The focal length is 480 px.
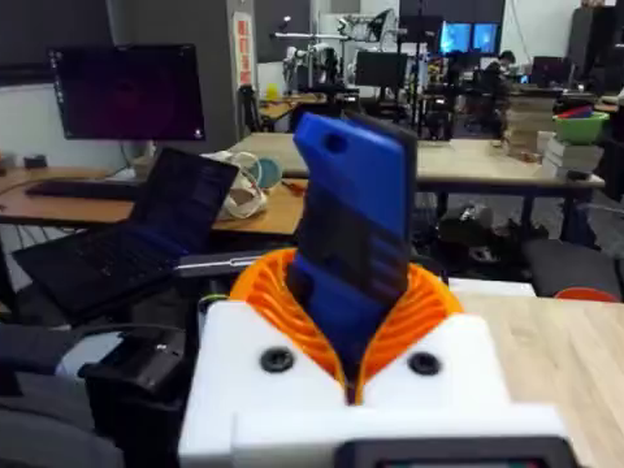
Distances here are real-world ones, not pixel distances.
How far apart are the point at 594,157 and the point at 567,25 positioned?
14.247 ft

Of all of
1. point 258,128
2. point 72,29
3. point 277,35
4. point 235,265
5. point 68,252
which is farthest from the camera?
point 277,35

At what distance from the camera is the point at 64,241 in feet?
3.410

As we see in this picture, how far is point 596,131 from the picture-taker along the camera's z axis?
5.941 feet

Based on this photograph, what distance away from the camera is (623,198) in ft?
11.835

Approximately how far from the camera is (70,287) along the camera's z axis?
0.859m

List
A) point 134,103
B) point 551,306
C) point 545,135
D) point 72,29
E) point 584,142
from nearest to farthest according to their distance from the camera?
point 551,306 < point 134,103 < point 584,142 < point 545,135 < point 72,29

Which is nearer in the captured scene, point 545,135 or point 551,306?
point 551,306

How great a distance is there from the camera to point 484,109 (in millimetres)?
4621

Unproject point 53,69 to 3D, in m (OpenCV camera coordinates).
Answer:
(-0.903, -0.579, 1.717)

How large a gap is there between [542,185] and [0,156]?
6.814 feet

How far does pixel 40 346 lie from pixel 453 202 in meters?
2.974

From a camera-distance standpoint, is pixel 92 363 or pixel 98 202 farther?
pixel 98 202

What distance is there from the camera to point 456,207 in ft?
9.387

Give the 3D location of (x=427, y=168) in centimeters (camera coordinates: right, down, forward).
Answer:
(49.8, -28.4, 202.2)

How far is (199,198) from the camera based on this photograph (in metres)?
0.961

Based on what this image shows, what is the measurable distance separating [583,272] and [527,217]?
3.060 feet

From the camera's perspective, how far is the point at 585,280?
141.2 centimetres

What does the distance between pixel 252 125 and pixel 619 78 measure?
3.793 meters

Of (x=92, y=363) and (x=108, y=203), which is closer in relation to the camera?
(x=92, y=363)

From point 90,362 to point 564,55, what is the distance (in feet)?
20.358

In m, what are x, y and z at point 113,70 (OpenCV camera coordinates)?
(-0.679, -0.563, 1.671)

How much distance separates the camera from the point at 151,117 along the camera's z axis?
1726 millimetres
